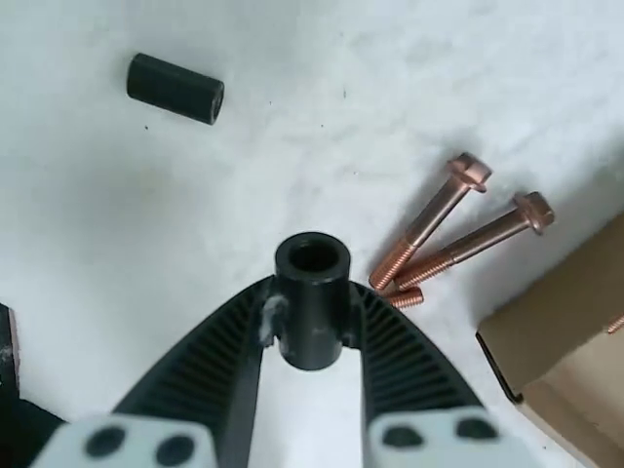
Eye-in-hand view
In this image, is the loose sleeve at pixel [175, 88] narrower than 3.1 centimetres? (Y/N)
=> Y
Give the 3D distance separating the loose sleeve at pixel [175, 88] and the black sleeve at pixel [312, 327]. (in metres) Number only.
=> 0.112
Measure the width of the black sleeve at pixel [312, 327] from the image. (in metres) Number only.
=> 0.024
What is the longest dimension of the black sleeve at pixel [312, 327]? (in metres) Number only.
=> 0.040
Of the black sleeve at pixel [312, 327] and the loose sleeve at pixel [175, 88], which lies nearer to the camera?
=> black sleeve
